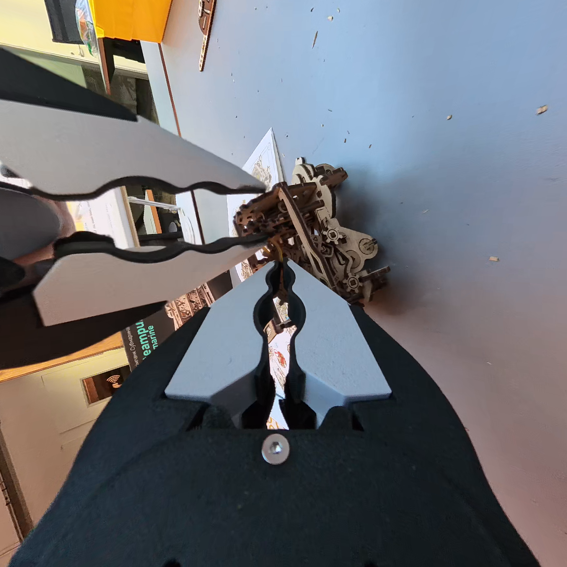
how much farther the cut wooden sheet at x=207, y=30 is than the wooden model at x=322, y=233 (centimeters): 14.1
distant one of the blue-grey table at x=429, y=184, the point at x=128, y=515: blue-grey table at x=429, y=184
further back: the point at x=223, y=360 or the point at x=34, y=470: point at x=34, y=470
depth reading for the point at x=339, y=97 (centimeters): 15.6
